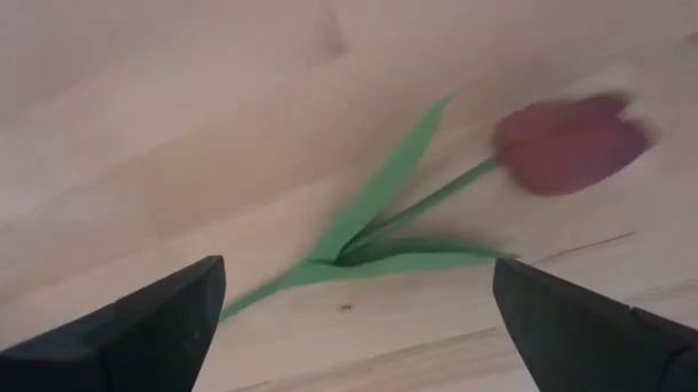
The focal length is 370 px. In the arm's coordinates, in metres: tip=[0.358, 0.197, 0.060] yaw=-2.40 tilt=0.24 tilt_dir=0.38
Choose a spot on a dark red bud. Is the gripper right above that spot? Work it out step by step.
Dark red bud: at (567, 143)
Going straight down, the gripper lands at: (383, 208)
Gap right in the image ≈ 0.067 m
Gap up in the image ≈ 0.033 m
Image right, in the arm's axes = (cos(yaw), sin(yaw)) = (cos(-2.40), sin(-2.40)) = (-0.737, -0.675)
Image up, in the arm's axes = (-sin(yaw), cos(yaw)) = (0.675, -0.737)
Move = gap right · image right + gap up · image up = 0.067 · (-0.737, -0.675) + 0.033 · (0.675, -0.737) = (-0.027, -0.070) m
New position = tip + move = (0.358, 0.197) + (-0.027, -0.070) = (0.331, 0.127) m
Distance to move = √((-0.027)² + (-0.070)²) = 0.075 m
Lined up (within 0.02 m)? 0.075 ≥ 0.02, so no
